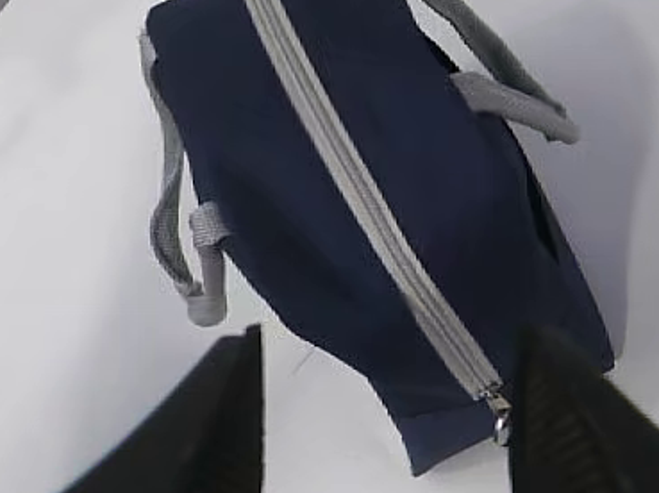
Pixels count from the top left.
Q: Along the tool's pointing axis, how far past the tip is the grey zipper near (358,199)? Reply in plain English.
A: Along the gripper's pointing direction, the grey zipper near (358,199) lies ahead of the fingertips by 22.0 centimeters.
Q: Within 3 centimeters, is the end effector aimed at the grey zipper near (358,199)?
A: No
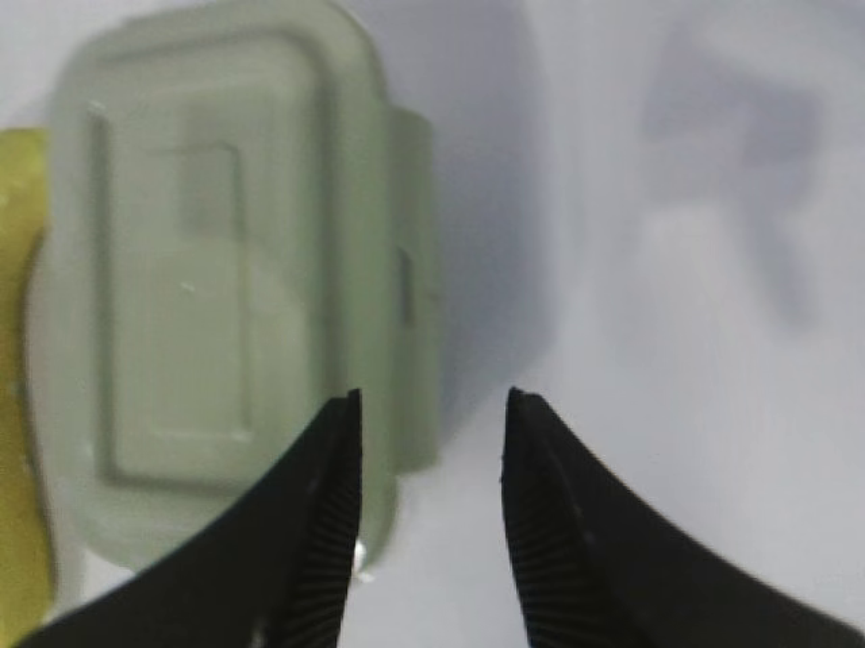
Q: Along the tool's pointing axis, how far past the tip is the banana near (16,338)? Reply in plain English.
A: Along the gripper's pointing direction, the banana near (16,338) lies ahead of the fingertips by 13.1 centimeters.
